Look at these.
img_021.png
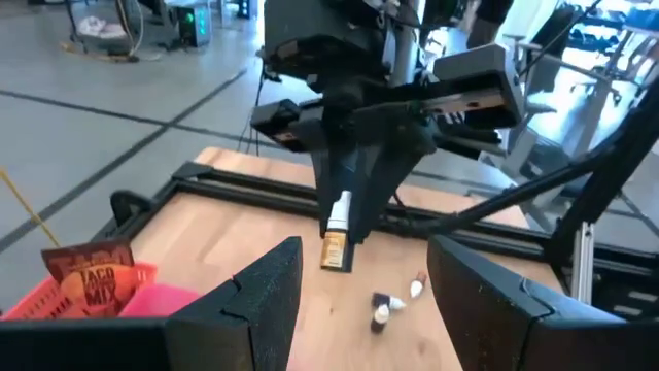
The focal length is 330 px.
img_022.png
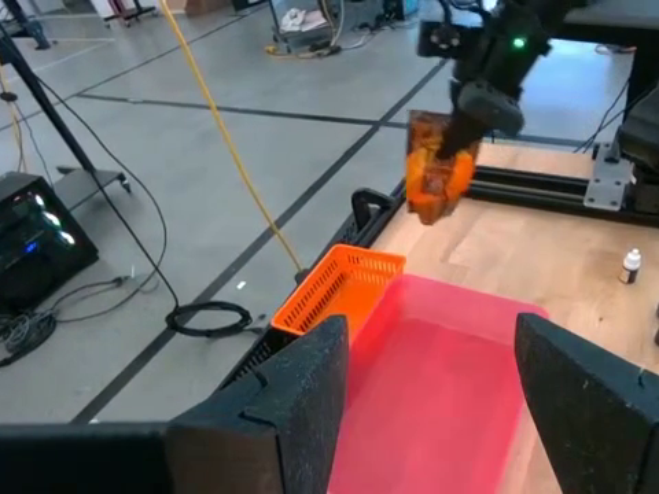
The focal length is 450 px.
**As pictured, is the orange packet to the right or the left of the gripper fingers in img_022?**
right

